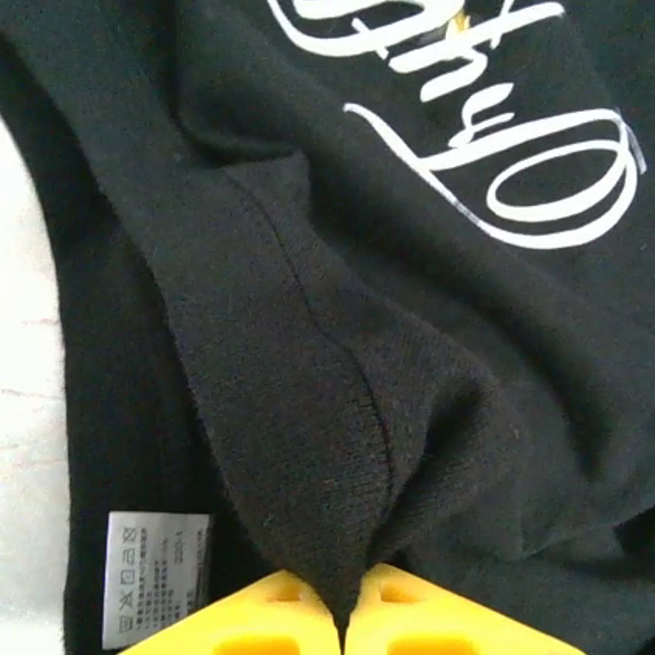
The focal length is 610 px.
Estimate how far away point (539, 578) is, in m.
0.156
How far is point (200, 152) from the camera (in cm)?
13.7
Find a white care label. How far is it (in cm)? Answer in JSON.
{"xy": [157, 573], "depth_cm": 12.8}
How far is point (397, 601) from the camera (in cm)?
7.9
